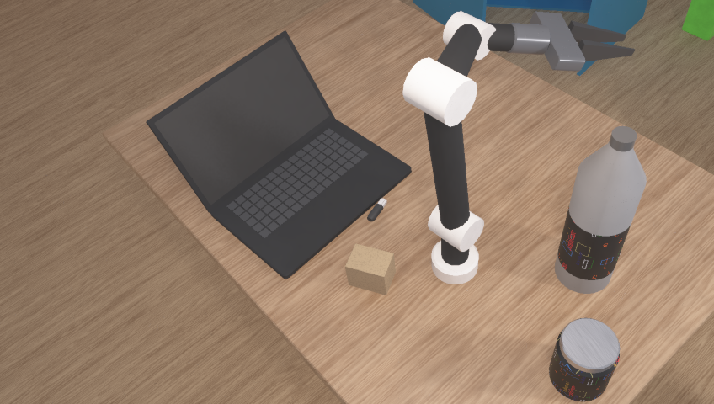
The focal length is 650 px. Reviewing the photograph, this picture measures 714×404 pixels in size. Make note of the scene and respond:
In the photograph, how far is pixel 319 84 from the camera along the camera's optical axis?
1.41 meters

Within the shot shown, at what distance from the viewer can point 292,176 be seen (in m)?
1.23

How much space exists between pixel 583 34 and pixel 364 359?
66.3 cm

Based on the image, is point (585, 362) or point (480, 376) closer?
point (585, 362)

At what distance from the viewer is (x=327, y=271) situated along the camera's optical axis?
3.612 ft

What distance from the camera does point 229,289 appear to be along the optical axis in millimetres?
1915

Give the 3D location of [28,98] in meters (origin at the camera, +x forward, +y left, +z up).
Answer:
(2.581, 1.308, 0.410)

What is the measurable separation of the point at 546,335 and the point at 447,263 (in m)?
0.19

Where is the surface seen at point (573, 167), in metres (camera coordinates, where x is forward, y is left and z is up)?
(1.191, -0.398, 0.064)

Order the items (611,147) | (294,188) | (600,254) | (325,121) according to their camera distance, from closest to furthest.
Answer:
(611,147) < (600,254) < (294,188) < (325,121)

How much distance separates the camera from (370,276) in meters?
1.03

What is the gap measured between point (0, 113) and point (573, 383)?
2445 millimetres

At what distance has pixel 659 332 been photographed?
3.188 feet

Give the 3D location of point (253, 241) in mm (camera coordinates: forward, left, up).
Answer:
(1143, 183, -69)

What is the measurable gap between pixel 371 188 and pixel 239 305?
841mm

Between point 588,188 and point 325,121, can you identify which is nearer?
point 588,188

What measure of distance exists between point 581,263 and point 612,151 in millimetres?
214

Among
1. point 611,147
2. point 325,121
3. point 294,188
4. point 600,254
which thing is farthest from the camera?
point 325,121

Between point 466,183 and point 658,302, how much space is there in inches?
15.01

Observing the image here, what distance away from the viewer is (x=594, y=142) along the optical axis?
4.015 feet

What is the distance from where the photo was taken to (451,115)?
737 mm

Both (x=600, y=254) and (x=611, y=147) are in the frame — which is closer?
(x=611, y=147)

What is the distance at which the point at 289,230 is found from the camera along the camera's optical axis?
115.0 cm
